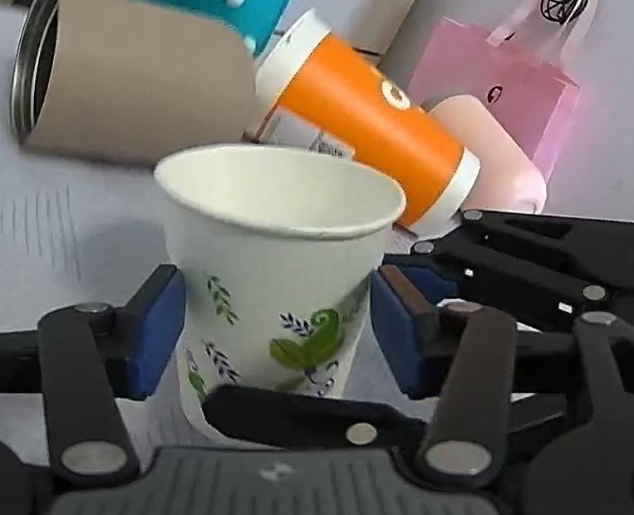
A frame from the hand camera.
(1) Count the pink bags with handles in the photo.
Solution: Just one.
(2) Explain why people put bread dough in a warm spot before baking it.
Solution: Warmth helps the yeast work faster, so the dough rises.
(3) is the spot at pixel [3, 188] behind the spot at pixel [375, 164] depth-wise
Format: JSON
Solution: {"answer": false}
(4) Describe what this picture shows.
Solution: A black gripper with blue pads holds a white paper cup with a green leaf pattern, with an orange and white container, a brown cylinder and a pink bag behind it.
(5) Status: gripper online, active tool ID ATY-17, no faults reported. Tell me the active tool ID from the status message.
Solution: The active tool ID is ATY-17.
(6) From where this photo was taken, how far away is the paper cup seen at [274, 277]? (in mm) Format: JSON
Solution: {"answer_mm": 140}
(7) How far from the camera would you say the spot at pixel [478, 282] is? (in mm) Format: JSON
Solution: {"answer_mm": 201}
